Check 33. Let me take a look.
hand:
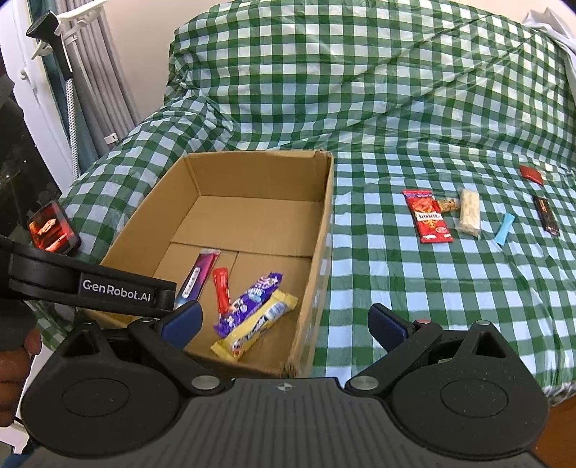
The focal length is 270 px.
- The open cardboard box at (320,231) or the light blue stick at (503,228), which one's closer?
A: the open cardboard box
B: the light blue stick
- A
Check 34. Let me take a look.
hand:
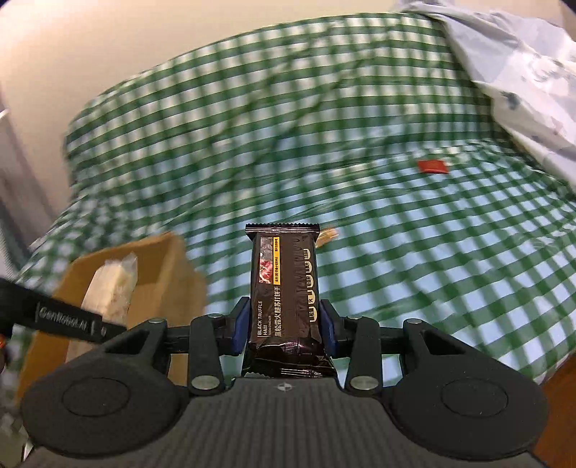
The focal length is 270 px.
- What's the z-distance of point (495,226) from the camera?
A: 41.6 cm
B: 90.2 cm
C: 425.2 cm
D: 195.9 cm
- A
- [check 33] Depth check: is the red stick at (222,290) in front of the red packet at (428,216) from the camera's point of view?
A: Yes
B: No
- A
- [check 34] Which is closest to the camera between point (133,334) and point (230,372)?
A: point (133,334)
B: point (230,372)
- A
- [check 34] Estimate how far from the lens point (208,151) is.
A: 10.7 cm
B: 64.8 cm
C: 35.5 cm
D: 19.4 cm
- B
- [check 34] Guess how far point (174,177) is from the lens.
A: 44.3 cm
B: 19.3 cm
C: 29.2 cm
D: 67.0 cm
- D
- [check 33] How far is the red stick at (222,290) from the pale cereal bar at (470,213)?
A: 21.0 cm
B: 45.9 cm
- B
